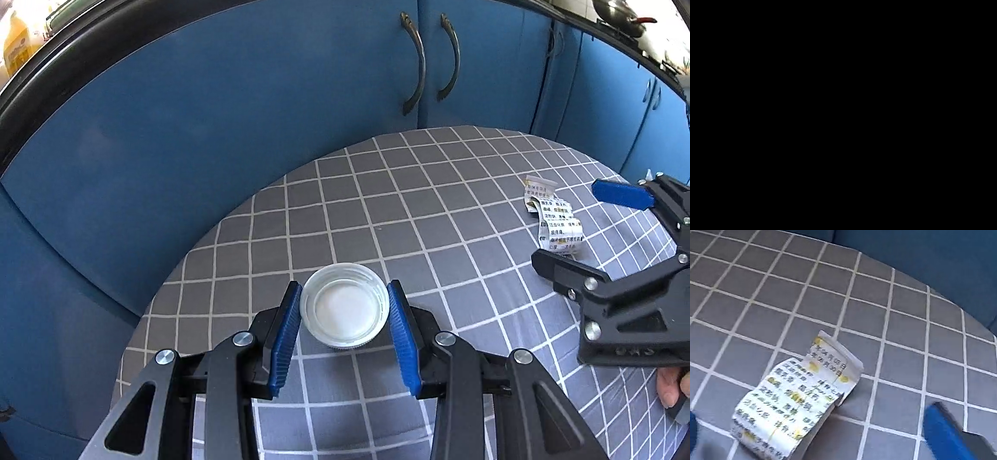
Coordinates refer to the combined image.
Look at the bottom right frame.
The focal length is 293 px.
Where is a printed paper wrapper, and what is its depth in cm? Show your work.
Position in the image: (796, 406)
Opposite edges: (766, 375), (825, 419)
Apparent span = sqrt((825 - 766)^2 + (419 - 375)^2) = 74 px
Actual span ≈ 3.1 cm
Depth = focal length * actual span / apparent span = 293 * 3.1 / 74 = 12.3 cm
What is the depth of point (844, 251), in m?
0.215
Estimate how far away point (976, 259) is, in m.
0.351
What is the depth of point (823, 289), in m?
0.186
